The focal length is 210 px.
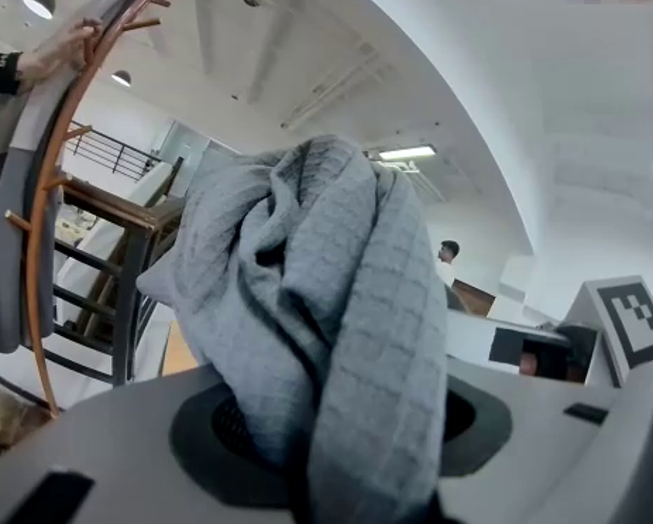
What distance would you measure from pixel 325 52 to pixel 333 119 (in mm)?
1808

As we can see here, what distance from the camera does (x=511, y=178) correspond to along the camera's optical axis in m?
1.206

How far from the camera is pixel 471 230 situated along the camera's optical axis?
318.5 centimetres

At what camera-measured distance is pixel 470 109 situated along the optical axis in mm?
826

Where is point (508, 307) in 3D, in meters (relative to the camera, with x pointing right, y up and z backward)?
(2.404, -0.645, -2.254)

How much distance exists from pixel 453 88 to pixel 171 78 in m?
6.235

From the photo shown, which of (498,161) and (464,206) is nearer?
(498,161)

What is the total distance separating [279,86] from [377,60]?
99.31 inches

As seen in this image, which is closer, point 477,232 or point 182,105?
point 477,232

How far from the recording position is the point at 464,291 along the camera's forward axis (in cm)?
302.3

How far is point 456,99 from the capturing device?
78.1 centimetres

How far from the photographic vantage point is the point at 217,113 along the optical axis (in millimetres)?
4612

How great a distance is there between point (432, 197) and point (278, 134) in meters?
4.575

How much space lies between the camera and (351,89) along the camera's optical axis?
277.5 centimetres

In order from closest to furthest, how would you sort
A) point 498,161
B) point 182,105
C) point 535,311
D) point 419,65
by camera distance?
1. point 419,65
2. point 498,161
3. point 535,311
4. point 182,105

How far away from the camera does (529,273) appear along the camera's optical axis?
2.045 metres

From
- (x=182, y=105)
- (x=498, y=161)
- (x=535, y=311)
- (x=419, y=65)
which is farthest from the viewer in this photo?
(x=182, y=105)

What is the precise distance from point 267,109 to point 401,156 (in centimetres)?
402.6

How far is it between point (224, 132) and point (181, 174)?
1.713 meters

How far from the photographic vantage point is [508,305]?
7.409 feet

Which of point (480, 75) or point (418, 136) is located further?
point (418, 136)

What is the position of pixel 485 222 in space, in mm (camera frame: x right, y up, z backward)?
(2690, 641, -2999)

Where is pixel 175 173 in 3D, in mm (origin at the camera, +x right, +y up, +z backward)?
(-3911, 2211, -4587)
